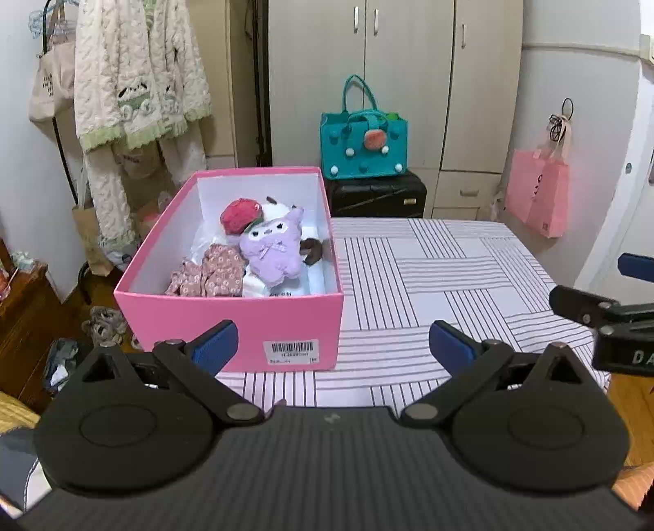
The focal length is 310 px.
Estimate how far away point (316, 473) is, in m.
0.039
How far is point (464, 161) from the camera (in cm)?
118.6
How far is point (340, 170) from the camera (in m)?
0.989
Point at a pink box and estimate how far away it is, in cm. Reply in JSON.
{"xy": [266, 321], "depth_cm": 23.7}
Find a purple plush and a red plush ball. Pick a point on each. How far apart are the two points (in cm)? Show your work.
Purple plush: at (271, 246), depth ≈ 34.1 cm
Red plush ball: at (239, 213), depth ≈ 35.8 cm
Offset in the image plane ≈ 5.9 cm
Depth offset = 35.8 − 34.1 = 1.7 cm
Distance = √(offset in the image plane² + depth offset²) = √(5.9² + 1.7²) = 6.1 cm
